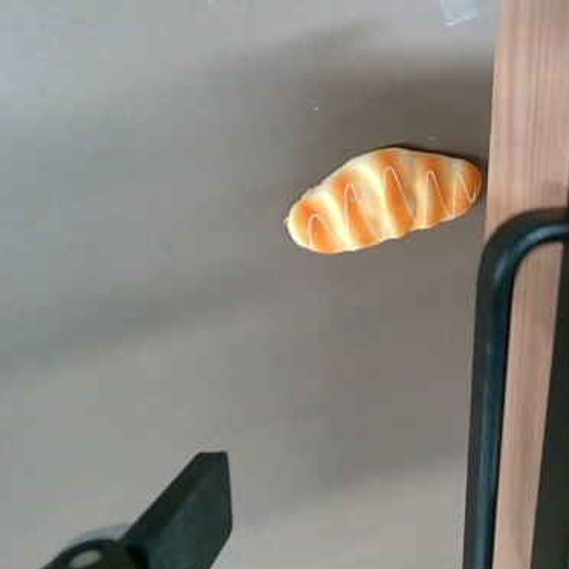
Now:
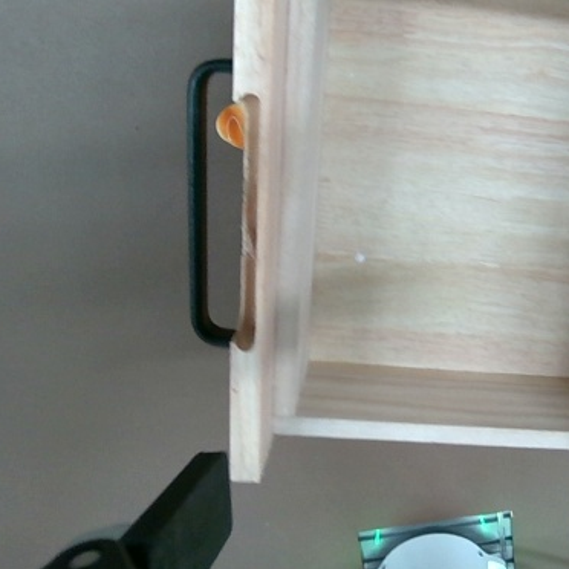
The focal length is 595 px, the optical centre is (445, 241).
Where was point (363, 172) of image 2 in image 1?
out of view
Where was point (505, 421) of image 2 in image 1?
out of view
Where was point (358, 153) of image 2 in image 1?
out of view
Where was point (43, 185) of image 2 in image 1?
[40, 347]
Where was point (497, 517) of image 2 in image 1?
out of view
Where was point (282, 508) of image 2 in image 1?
out of view
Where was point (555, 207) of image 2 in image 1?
out of view
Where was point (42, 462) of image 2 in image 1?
out of view
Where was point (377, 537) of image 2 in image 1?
out of view
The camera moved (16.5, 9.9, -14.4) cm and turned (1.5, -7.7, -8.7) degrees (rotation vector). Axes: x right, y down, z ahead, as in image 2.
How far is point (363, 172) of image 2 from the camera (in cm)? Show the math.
Match in image 1: out of view, so can't triangulate
Estimated depth ≈ 38.5 cm
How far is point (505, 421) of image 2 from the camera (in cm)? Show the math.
Match in image 1: out of view, so can't triangulate
Estimated depth ≈ 38.6 cm
